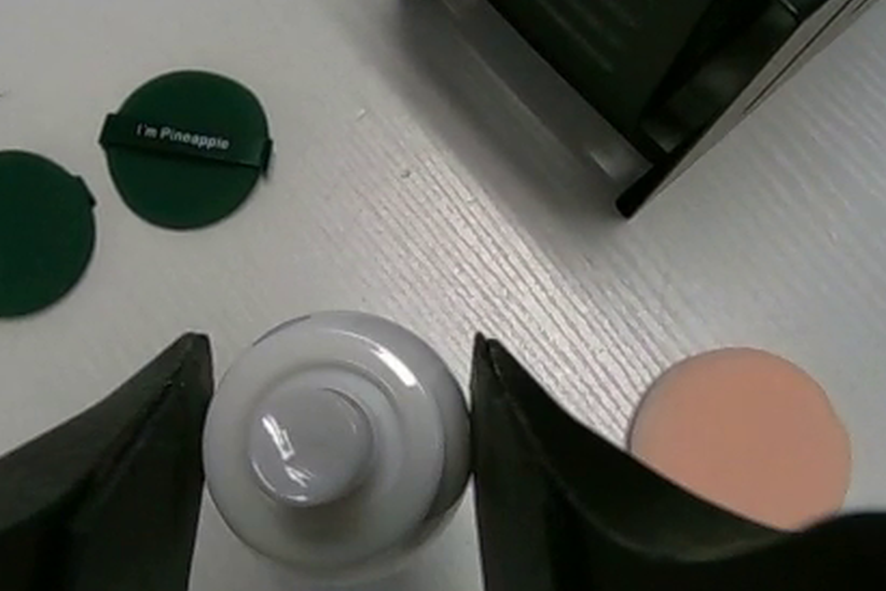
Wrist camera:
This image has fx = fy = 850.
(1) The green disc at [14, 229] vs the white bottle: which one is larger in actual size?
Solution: the green disc
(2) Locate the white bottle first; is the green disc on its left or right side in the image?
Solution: left
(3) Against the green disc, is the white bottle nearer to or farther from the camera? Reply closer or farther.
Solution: closer
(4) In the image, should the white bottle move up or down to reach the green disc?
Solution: up
